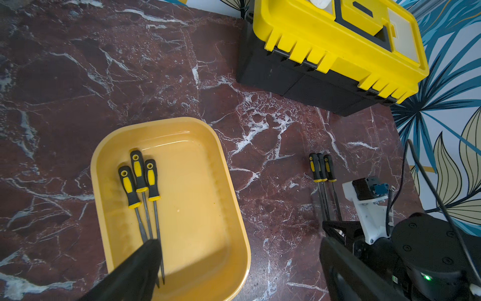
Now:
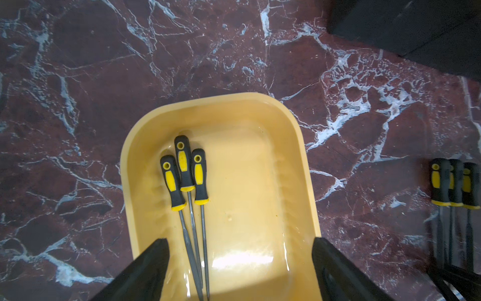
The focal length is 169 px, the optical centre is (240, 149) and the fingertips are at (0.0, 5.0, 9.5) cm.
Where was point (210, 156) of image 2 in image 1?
[159, 163]
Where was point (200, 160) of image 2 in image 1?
[152, 167]
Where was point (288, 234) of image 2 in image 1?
[224, 215]
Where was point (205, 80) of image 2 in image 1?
[153, 112]
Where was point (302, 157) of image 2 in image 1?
[222, 158]
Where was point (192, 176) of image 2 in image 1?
[146, 179]
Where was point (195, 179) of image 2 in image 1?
[148, 181]
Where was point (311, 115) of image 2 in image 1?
[231, 132]
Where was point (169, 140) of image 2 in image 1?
[125, 154]
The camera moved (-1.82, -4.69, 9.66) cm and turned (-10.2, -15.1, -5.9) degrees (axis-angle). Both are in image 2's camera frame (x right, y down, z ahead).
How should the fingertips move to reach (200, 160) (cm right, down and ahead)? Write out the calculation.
Same point in image 1: (152, 167)
Lens distortion: small
Without the rotation = (152, 167) rotated by (10.2, 15.1, 5.9) degrees = (203, 130)
Shift in y = 130 − 160 = -30 px
Pixels from centre = 130 − 149 = -19 px
Depth = (focal length × move down − pixels from centre × move ahead) / shift = (169 × (-4.69) − (-19) × 9.66) / (-30) = (-792.61 − (-183.54)) / (-30) = -609.07 / (-30) = 20.3 cm
Right of the camera = (x − centre x) × depth / focal length = (200 − 240) × 20.3 / 169 = -4.8 cm
Down from the camera = (y − centre y) × depth / focal length = (160 − 149) × 20.3 / 169 = 1.3 cm
Offset = (right, down, depth) − fingertips = (-4.8, 1.3, 20.3) − (0.0, 5.0, 9.5) = (-4.8, -3.7, 10.8) cm
If I closed now, would that point be between the fingertips? no
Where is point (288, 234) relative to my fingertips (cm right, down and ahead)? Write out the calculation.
Same point in image 1: (224, 215)
Lens distortion: small
Without the rotation = (224, 215) rotated by (10.2, 15.1, 5.9) degrees = (264, 183)
Shift in y = 183 − 234 = -51 px
Pixels from centre = 183 − 149 = 34 px
Depth = (focal length × move down − pixels from centre × move ahead) / shift = (169 × (-4.69) − 34 × 9.66) / (-51) = (-792.61 − 328.44) / (-51) = -1121.05 / (-51) = 22.0 cm
Right of the camera ≈ 6.3 cm
Down from the camera ≈ 10.4 cm
Offset = (right, down, depth) − fingertips = (6.3, 10.4, 22.0) − (0.0, 5.0, 9.5) = (6.3, 5.4, 12.5) cm
If I closed now, would that point be between the fingertips? no
